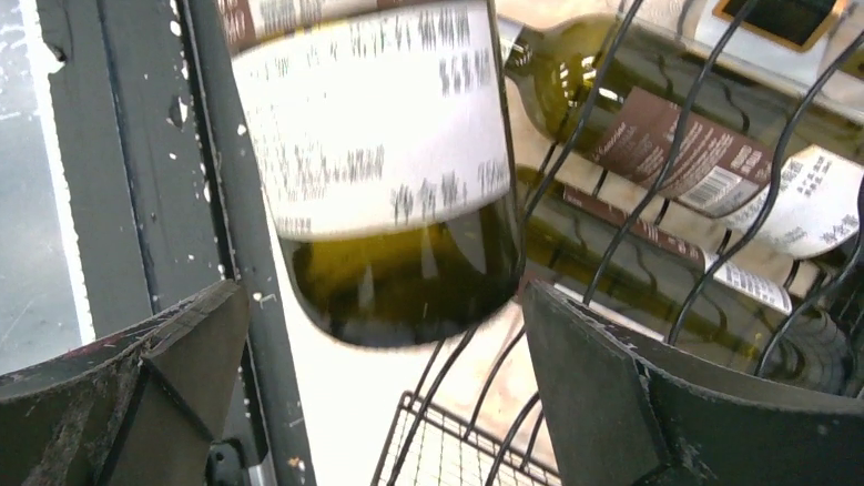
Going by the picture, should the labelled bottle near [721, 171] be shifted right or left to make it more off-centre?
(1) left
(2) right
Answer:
2
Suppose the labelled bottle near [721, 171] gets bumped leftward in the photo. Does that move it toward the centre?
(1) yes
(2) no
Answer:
1
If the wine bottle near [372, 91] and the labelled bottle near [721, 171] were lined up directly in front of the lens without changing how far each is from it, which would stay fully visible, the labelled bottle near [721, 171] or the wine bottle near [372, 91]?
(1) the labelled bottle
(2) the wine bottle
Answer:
2
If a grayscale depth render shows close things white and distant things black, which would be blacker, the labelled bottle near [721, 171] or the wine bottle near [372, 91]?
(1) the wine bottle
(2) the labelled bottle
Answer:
2
